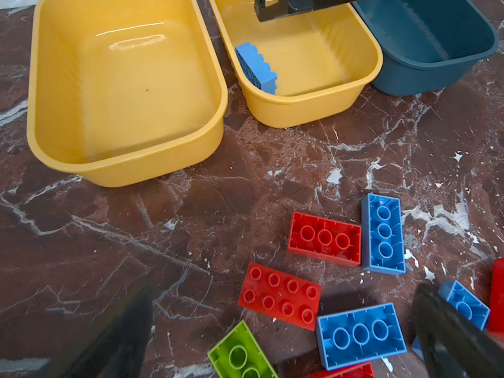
Q1. Which of the gripper's sides, right or left, faces the blue brick near column 360, row 336 from the wrist camera's view?
A1. Right

Q2. If the arm must grab whichever item is horizontally nearer the right edge of the image, which does it take, the blue brick near column 360, row 336 or the red brick near column 280, row 295?
A2. The blue brick

